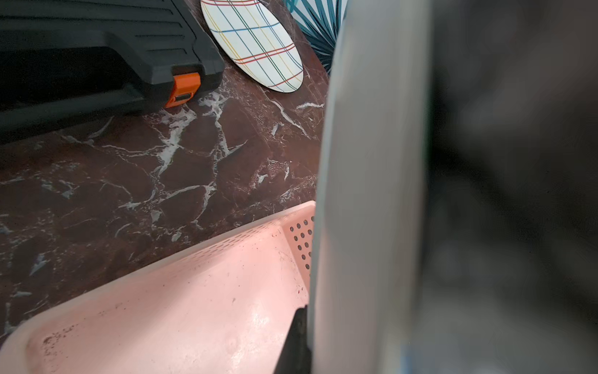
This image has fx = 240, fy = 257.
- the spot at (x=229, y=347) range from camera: 29.1 cm
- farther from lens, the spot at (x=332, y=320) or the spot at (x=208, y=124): The spot at (x=208, y=124)
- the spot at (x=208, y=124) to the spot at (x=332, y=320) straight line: 37.3 cm
